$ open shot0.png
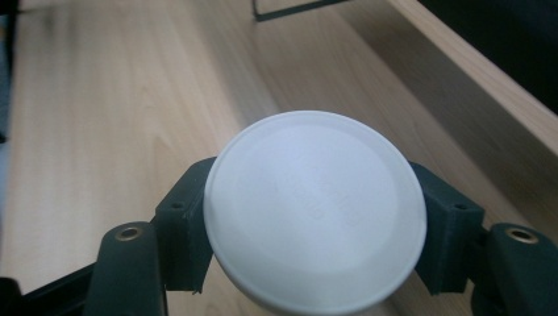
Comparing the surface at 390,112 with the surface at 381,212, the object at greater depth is the surface at 390,112.
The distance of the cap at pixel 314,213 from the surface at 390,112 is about 282 mm.
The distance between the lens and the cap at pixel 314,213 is 84 mm.
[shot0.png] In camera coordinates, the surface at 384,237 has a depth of 79 mm.
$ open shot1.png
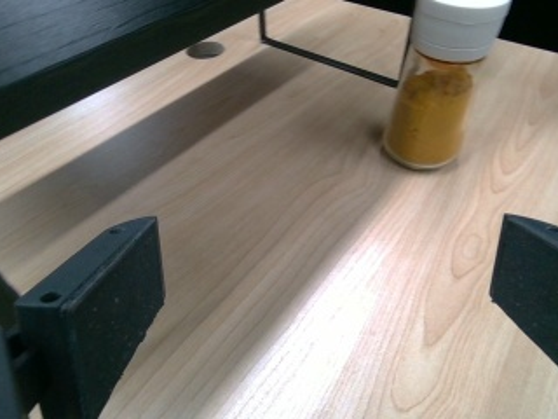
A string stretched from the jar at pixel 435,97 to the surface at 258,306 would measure 281 mm.
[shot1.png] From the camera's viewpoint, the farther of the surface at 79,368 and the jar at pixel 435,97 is the jar at pixel 435,97.
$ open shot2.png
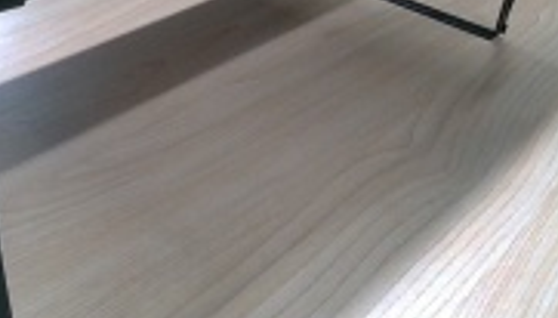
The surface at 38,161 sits 434 mm from the camera.
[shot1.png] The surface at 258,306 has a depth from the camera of 335 mm.
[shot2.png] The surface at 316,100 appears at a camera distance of 532 mm.
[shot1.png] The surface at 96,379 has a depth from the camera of 70 mm.
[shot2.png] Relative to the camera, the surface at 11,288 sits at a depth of 348 mm.
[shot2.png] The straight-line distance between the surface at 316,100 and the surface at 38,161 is 218 mm.
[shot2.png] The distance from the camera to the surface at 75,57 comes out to 551 mm.
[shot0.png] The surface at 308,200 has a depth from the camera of 86 mm.
